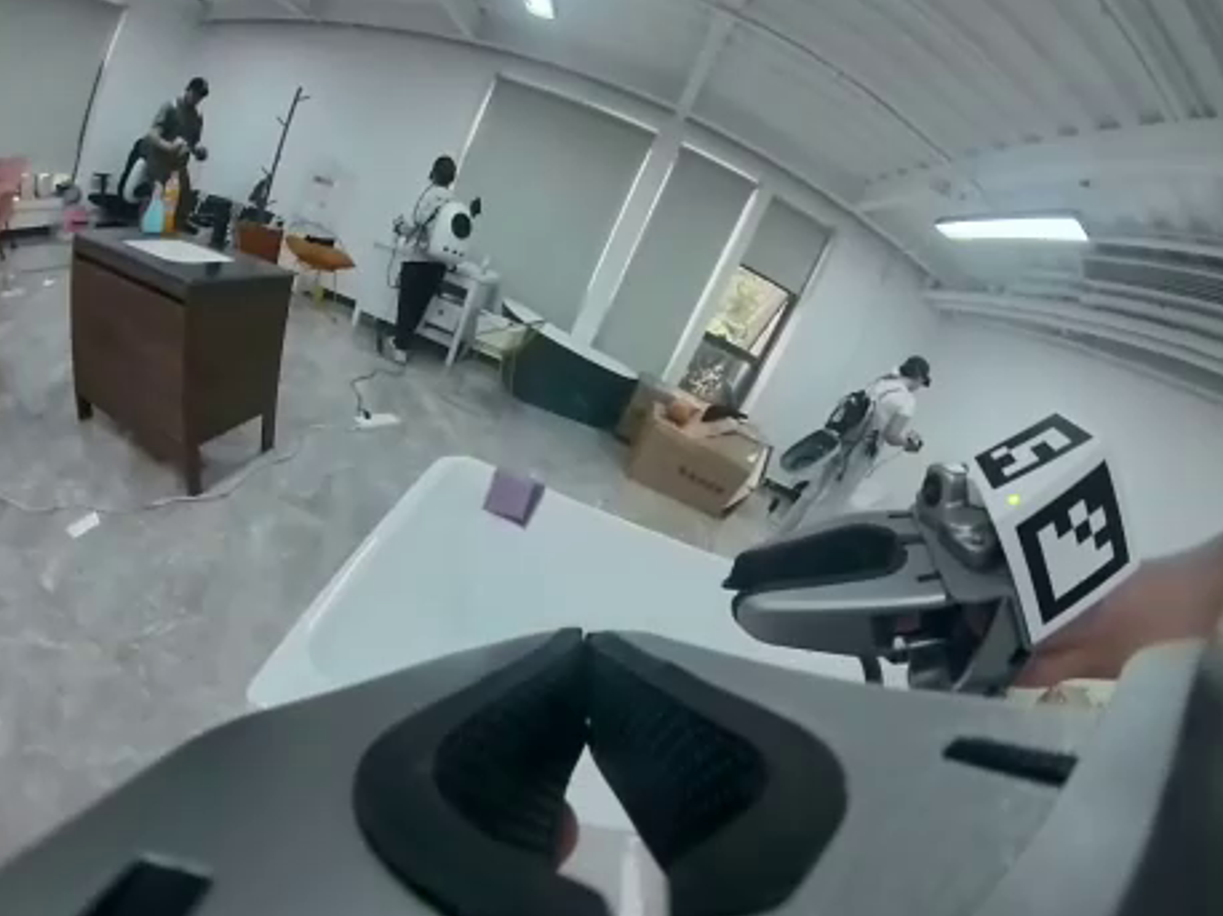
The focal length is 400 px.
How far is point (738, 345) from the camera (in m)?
4.034
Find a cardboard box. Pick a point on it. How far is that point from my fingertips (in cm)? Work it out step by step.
Where the fingertips would meet: pixel (615, 622), depth ≈ 11.0 cm
Cardboard box: pixel (703, 468), depth ≈ 278.6 cm
Ahead = object depth - fingertip depth = 278.6 - 11.0 = 267.6 cm
Right of the fingertips ≈ 81.2 cm
Down from the fingertips ≈ 16.9 cm
Straight-line distance = √(ahead² + right² + down²) = √(267.6² + 81.2² + 16.9²) = 280.2 cm
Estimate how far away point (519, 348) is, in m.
2.909
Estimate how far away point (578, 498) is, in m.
2.368
